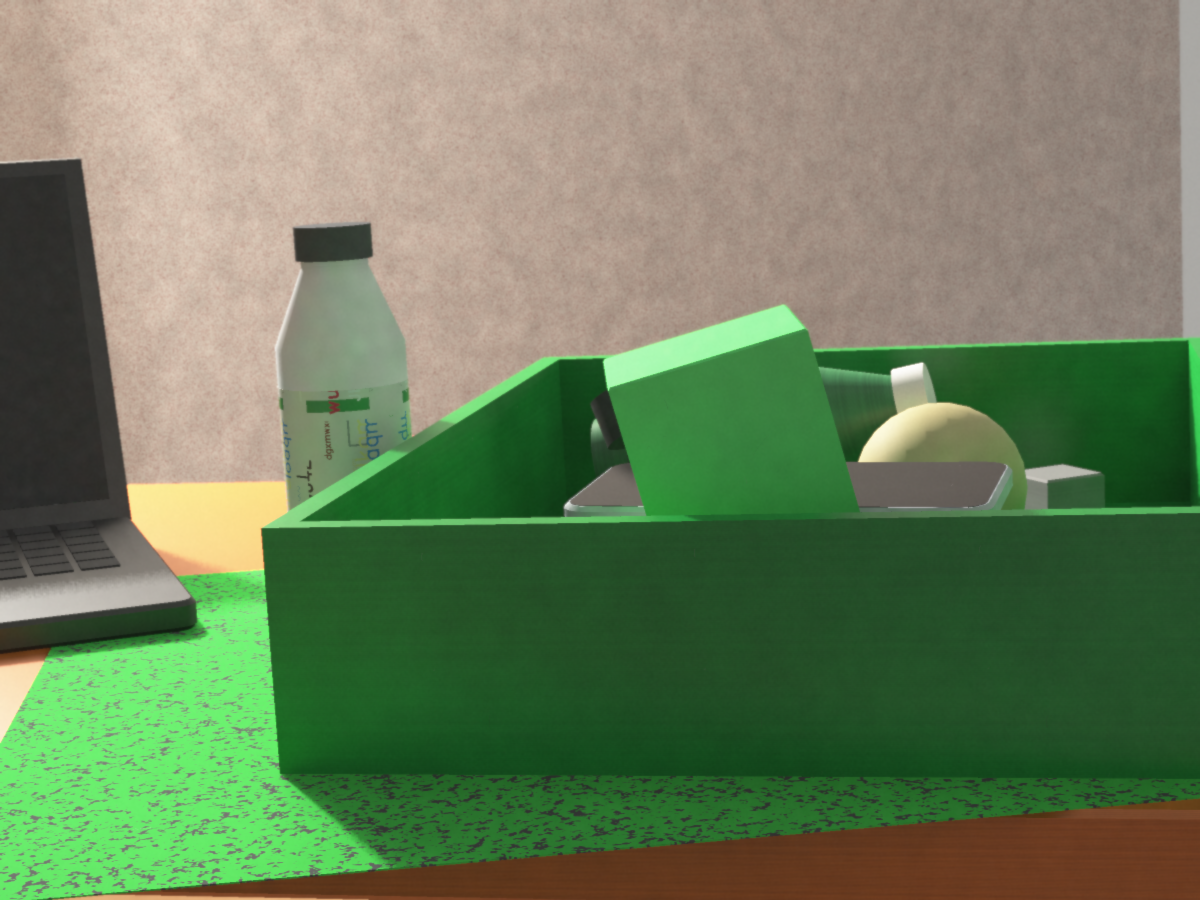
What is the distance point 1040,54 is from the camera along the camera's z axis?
18.501 ft

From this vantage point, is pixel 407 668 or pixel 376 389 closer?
pixel 407 668

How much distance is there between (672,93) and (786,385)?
4.284 meters

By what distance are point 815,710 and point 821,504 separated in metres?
0.068

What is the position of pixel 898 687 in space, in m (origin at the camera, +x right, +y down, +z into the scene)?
(0.084, 0.067, 0.633)

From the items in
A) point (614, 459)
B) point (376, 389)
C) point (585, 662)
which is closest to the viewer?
point (585, 662)

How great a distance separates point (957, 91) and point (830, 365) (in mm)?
4584

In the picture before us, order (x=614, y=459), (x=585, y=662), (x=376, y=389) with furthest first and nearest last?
(x=614, y=459)
(x=376, y=389)
(x=585, y=662)

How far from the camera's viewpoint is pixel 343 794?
2.129ft

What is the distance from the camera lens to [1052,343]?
3.275 feet

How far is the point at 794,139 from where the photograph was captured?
5.127 metres

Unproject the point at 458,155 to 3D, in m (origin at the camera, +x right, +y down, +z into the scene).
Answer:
(-0.286, -0.595, 4.538)

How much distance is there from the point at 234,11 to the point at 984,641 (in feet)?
12.299

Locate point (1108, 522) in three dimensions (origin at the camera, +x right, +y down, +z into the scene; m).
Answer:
(0.139, 0.020, 0.615)

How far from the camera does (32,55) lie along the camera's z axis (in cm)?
394.2

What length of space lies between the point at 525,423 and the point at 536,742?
0.326m

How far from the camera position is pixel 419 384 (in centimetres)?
452.8

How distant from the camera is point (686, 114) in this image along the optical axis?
491.4 centimetres

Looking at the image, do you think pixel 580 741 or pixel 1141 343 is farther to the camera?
pixel 1141 343

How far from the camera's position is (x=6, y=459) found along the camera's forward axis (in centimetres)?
104.1

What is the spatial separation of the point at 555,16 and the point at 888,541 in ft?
13.595

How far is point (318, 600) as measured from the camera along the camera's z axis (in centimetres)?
66.1
